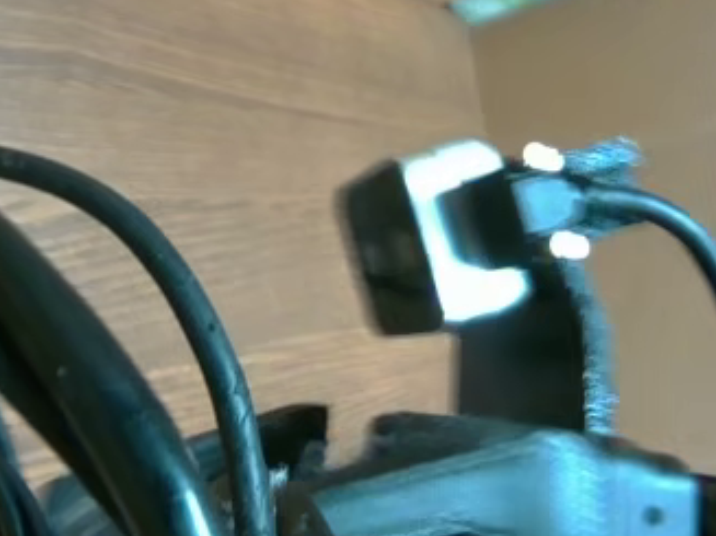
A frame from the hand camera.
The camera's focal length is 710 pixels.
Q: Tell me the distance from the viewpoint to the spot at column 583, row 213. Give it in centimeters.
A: 16.2 centimeters.
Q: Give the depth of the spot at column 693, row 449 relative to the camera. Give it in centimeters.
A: 89.4 centimeters.
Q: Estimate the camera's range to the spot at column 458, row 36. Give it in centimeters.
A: 96.8 centimeters.
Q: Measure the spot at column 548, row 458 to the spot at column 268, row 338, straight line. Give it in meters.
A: 0.483 meters.
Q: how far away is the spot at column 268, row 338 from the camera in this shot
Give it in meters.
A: 0.575 meters.
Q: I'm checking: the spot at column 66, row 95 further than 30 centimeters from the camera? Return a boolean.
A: True
